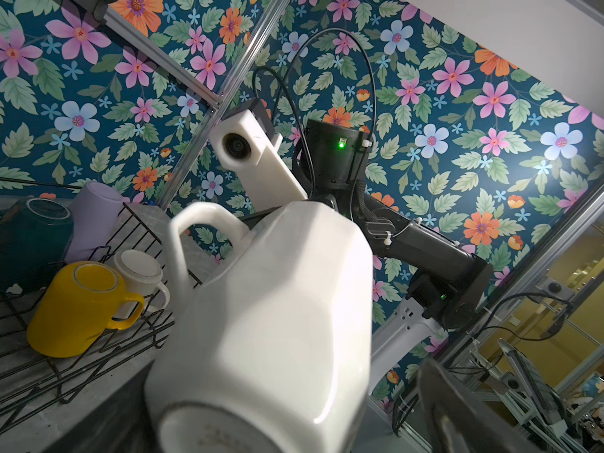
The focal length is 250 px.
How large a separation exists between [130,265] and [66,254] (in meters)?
0.090

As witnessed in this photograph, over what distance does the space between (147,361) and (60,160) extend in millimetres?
489

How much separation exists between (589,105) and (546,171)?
0.169 m

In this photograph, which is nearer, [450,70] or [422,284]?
[422,284]

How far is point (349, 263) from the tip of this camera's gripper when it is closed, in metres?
0.048

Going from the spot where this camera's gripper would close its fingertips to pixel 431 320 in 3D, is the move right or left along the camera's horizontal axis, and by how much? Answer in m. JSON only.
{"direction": "right", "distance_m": 0.221}

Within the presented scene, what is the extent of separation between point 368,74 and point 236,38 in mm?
412

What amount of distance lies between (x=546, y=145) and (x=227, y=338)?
930 millimetres

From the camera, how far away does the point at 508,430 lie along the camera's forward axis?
0.062 metres

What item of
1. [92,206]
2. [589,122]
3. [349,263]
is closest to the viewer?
[349,263]

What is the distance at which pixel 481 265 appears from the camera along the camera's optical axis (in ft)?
1.272

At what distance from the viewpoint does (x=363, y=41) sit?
0.770 meters

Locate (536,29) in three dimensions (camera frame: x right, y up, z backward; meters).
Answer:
(0.604, 0.475, -0.677)

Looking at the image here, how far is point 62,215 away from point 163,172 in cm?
55.2

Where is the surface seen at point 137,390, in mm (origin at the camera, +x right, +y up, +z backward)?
(-50, -47, -75)

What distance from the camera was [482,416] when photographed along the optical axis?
0.066m

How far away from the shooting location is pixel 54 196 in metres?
0.603

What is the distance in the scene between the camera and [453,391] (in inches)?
2.95

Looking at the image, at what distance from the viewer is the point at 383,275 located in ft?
2.580

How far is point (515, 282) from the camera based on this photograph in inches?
27.10

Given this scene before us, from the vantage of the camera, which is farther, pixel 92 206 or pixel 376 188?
pixel 376 188

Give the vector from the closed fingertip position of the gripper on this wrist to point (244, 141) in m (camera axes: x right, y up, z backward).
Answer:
(-0.039, 0.110, -0.091)

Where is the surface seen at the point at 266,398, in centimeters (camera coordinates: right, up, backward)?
(-0.9, -4.0, -6.2)

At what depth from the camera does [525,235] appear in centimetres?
70.2

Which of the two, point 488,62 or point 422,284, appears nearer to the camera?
point 422,284

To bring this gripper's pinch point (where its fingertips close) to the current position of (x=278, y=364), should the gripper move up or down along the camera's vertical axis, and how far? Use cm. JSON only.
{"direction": "up", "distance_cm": 1.7}

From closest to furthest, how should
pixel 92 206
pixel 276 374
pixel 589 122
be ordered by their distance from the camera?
pixel 276 374
pixel 92 206
pixel 589 122
